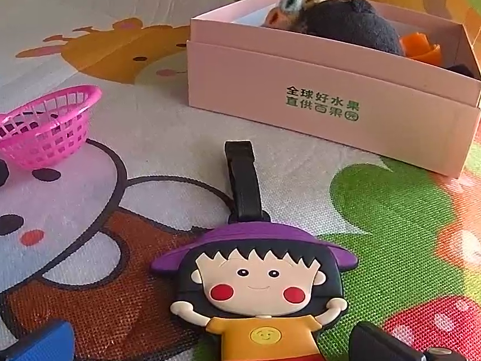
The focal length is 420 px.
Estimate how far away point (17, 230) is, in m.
0.20
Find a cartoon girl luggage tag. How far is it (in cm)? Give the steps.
Location: (262, 285)
Opposite edges: (177, 288), (340, 271)
Span in pixels = sqrt((340 - 177)^2 + (288 - 271)^2) = 164 px
True span: about 6.9 cm
Distance = focal length * true span / span in pixels = 420 * 6.9 / 164 = 17.7 cm
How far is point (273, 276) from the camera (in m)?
0.17
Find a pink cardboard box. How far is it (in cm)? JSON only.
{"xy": [406, 109], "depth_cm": 23.1}
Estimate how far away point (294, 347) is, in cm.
14.5
